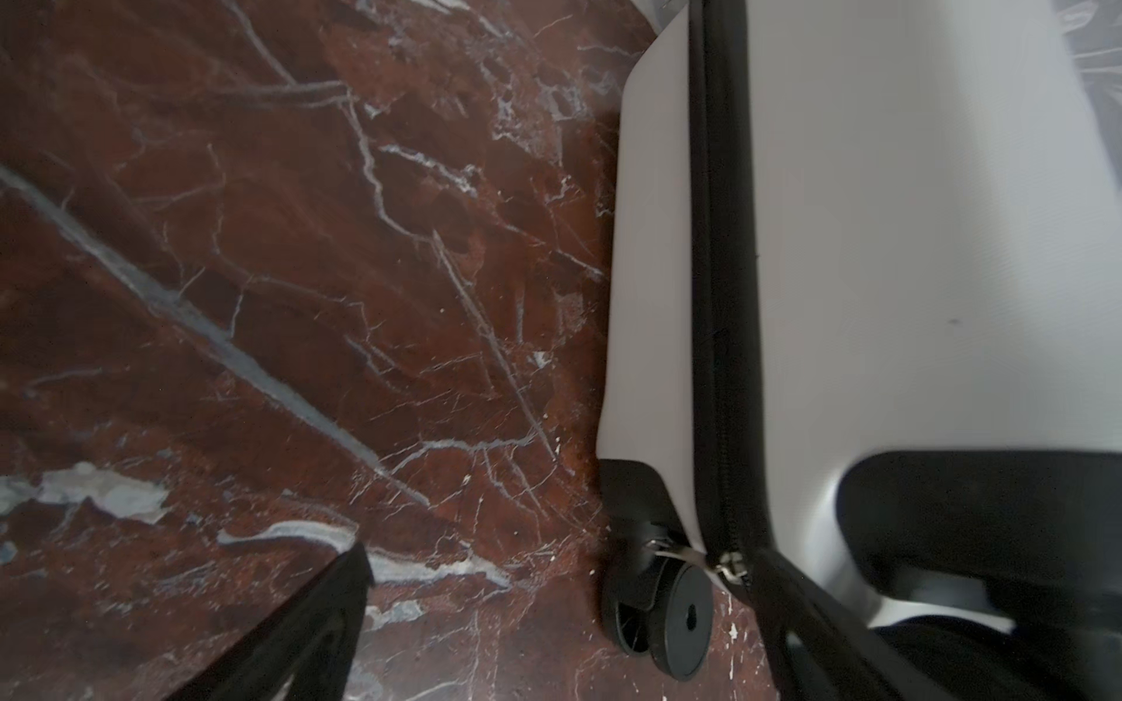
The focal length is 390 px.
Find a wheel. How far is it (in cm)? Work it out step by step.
Pixel: (625, 621)
Opposite edges: (603, 584), (643, 653)
Size in the image = √((643 - 603)² + (653 - 584)²) = 80 px
Actual size ≈ 4.9 cm
Depth = focal length · actual size / size in the image = 390 · 4.9 / 80 = 23.9 cm
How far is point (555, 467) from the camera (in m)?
0.236
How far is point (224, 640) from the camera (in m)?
0.142
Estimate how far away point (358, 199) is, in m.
0.198
